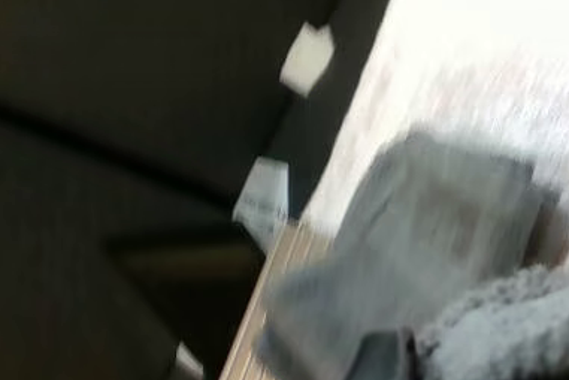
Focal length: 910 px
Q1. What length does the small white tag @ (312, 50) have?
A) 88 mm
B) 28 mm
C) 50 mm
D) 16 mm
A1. A

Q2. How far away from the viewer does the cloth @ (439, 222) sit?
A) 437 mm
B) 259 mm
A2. A

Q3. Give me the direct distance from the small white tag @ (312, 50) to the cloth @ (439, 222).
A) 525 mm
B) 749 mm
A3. B

